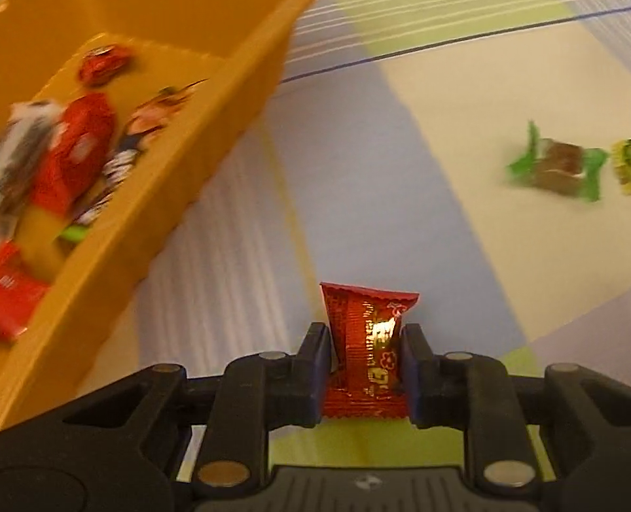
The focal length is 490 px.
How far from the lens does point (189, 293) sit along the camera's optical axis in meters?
0.197

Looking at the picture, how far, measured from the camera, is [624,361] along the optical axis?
15.8 cm

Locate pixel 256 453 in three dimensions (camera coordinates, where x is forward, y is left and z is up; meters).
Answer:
(0.069, 0.009, -0.030)

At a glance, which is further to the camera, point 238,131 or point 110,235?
point 238,131

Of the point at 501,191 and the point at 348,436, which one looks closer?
the point at 348,436

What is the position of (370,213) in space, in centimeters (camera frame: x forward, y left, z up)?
(20.6, -2.3, 1.8)

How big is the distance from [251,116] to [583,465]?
20.5cm

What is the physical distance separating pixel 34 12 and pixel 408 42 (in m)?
0.239

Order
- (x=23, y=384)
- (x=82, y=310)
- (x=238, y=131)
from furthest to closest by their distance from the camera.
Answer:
(x=238, y=131), (x=82, y=310), (x=23, y=384)

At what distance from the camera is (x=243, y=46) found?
170mm

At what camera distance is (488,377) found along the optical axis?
0.296ft

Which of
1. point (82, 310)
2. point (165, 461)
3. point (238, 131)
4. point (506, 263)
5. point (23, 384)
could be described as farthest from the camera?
point (238, 131)

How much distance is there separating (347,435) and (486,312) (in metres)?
0.070

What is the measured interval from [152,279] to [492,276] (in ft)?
0.461

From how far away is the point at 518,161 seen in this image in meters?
0.197

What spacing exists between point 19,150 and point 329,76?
0.171 metres

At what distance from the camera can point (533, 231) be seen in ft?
0.628

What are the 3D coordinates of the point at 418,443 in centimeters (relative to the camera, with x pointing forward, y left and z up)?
(15.7, -3.4, -6.5)

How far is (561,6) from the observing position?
266mm

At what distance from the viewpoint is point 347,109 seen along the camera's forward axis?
0.237 metres

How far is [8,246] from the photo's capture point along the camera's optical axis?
193 mm

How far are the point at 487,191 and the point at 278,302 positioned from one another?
102mm
